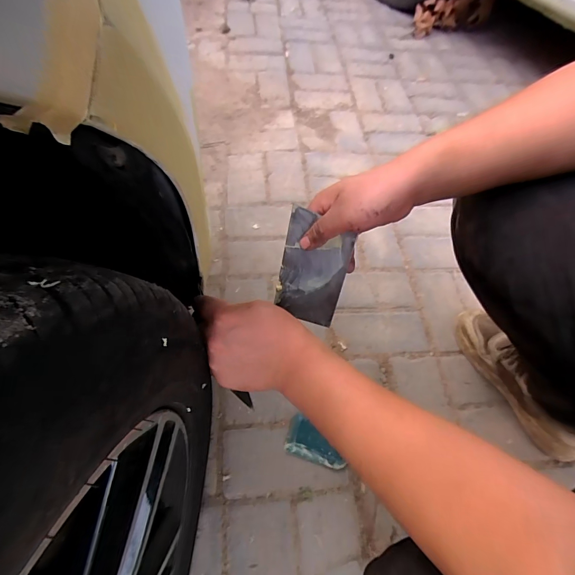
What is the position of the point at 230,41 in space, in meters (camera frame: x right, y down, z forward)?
(-0.203, -0.880, 1.237)

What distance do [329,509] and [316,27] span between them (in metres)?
1.618

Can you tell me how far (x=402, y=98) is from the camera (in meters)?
1.145

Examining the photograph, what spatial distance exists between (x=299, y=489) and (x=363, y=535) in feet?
0.383

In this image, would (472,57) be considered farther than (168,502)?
Yes

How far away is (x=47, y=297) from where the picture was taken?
13.6 centimetres

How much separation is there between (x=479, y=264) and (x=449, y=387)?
0.317 metres

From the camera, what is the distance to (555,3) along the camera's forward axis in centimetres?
101.9

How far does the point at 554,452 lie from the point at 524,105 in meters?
0.580

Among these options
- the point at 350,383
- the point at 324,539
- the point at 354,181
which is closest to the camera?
the point at 350,383

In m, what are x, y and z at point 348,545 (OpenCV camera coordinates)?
(0.089, 0.379, 0.508)

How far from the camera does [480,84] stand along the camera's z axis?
1.238 m

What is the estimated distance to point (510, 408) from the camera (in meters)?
0.639

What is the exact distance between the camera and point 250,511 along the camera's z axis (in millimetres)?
517

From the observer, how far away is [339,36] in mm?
1301

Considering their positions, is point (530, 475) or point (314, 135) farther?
point (314, 135)

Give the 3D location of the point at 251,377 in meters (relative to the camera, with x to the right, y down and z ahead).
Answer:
(-0.034, 0.085, 0.327)

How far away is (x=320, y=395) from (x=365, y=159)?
828 millimetres

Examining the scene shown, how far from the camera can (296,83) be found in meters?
1.146

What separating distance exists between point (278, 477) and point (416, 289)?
0.476 m

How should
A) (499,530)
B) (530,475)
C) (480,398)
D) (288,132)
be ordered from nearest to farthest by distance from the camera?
(499,530) → (530,475) → (480,398) → (288,132)

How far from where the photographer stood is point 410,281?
0.773 meters

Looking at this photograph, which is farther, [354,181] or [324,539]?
[324,539]
